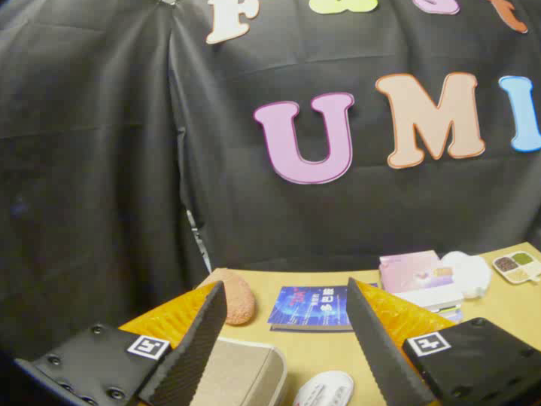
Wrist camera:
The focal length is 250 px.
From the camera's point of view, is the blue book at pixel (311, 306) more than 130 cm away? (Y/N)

N

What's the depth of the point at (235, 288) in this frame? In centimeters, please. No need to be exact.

It's 59 cm away.

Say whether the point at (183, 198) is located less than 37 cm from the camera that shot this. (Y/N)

N

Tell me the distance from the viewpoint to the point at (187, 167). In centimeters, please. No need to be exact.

90 cm, roughly.

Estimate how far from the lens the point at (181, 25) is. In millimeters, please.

Approximately 793 mm.

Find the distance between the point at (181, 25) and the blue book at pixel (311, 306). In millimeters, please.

About 1345 mm, straight-line.

